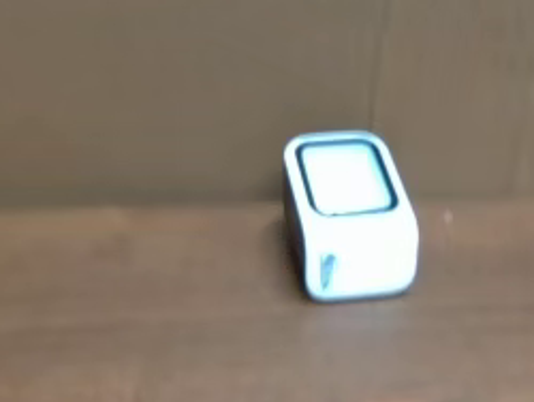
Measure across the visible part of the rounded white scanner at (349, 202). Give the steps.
Real size: about 14.4 cm
Endpoints: (342, 130), (359, 298)
Size in pixels = sqrt((359 - 342)^2 + (298 - 130)^2) = 169 px
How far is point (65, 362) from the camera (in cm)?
50.2
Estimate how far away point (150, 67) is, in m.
0.623
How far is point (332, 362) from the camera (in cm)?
49.9
